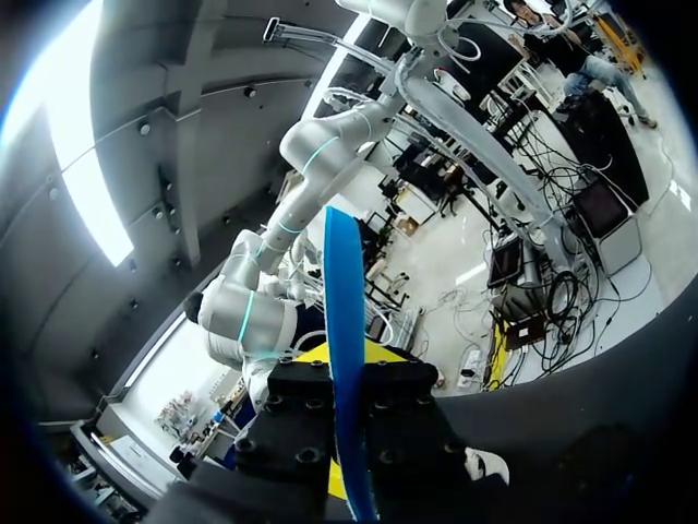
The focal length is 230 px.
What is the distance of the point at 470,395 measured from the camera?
0.22m

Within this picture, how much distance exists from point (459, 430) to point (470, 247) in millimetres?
2178

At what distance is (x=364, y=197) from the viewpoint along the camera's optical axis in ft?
19.33

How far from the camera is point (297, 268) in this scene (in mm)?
1419

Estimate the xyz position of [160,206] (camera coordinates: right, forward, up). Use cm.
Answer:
(-279.1, 246.8, 73.4)

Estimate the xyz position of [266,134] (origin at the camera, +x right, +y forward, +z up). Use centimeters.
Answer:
(-157.2, 365.6, 227.0)

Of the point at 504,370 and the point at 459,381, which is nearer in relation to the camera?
the point at 504,370

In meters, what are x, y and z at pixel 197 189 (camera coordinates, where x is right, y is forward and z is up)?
(-2.496, 3.041, 1.100)

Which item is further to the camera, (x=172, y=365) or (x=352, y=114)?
(x=172, y=365)

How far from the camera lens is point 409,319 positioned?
1.92 m

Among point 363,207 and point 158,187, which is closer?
point 158,187

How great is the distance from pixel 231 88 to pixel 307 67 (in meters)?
1.43

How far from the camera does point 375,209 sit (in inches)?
226.35

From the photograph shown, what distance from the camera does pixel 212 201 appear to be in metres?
3.58

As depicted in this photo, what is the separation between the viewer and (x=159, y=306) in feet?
10.46

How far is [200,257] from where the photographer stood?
12.666 ft

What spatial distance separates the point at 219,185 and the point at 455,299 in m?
3.99

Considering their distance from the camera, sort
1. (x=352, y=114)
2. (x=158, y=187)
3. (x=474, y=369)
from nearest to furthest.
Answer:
(x=352, y=114)
(x=474, y=369)
(x=158, y=187)

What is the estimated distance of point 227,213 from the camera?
4.26 meters

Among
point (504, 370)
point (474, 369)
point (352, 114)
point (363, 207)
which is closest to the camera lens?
point (352, 114)

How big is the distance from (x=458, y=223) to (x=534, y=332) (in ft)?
7.23

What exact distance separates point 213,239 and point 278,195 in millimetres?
1835

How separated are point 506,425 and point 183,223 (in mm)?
3838
